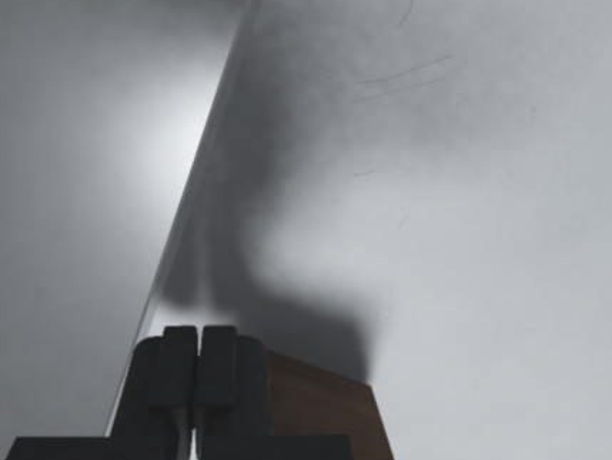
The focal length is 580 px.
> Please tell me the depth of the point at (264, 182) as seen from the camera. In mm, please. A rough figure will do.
Around 122 mm.
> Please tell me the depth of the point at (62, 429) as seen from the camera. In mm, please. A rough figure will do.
Around 1205 mm.
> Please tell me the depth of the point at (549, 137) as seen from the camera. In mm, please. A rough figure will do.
Around 125 mm.
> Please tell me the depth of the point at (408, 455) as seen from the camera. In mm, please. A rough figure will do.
Around 158 mm.
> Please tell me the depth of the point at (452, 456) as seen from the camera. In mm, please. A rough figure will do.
Around 159 mm.
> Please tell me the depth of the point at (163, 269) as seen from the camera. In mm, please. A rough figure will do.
Around 129 mm.
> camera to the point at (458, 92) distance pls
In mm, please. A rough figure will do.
Around 119 mm.
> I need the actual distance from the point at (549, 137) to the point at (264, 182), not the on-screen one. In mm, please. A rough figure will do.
Around 59 mm.
